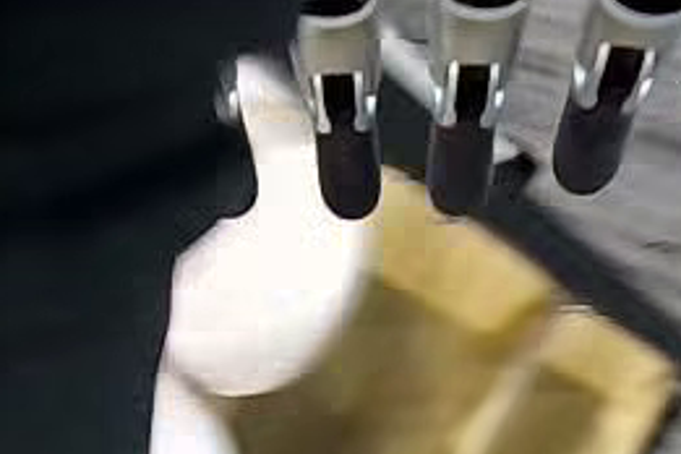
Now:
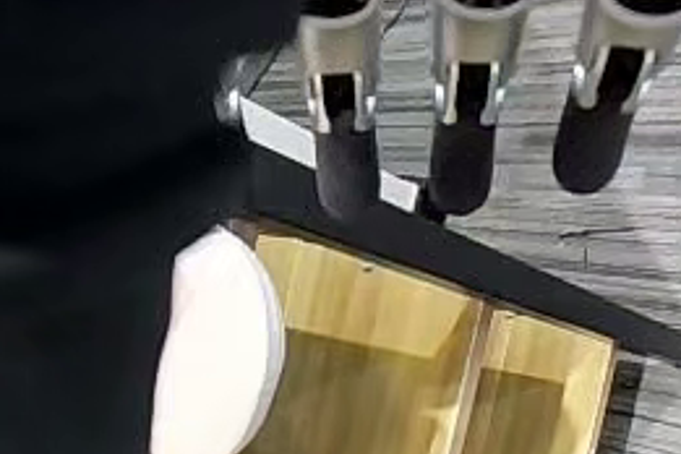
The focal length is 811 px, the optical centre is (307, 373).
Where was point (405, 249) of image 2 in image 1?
[508, 205]
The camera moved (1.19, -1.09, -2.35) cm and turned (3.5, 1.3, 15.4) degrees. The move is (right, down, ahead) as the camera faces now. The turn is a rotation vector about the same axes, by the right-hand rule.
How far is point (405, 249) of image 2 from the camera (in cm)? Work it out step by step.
Match in image 1: (508, 205)
Lens distortion: small
Corrected for the turn = (508, 205) rotated by (-3.5, -1.3, -15.4) degrees = (442, 212)
Shift in x = 442 - 405 = 37 px
Pixels from centre = 442 - 307 = 135 px
Depth = (focal length × move right - pixels from centre × move ahead) / shift = (811 × 1.19 - 135 × (-2.35)) / 37 = (965.09 - (-317.25)) / 37 = 1282.34 / 37 = 34.7 cm
